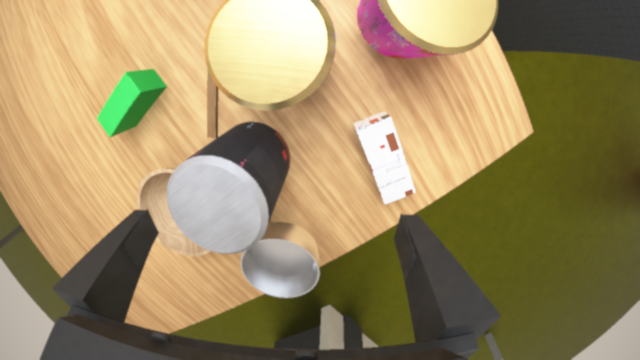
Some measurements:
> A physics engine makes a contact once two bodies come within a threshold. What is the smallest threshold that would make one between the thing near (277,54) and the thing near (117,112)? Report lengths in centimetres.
10.3
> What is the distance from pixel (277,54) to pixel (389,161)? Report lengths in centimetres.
14.6
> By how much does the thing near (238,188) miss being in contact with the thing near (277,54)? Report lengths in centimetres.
3.7
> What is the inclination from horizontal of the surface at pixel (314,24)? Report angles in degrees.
0
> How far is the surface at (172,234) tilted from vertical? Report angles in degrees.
26
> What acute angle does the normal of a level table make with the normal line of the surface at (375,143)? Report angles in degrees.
0
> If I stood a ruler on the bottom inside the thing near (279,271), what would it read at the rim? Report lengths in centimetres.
3.3
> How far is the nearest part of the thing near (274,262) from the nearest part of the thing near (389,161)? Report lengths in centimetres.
8.7
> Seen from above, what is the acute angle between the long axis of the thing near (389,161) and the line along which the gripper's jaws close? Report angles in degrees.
66
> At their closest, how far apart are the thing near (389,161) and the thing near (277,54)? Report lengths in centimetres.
4.9
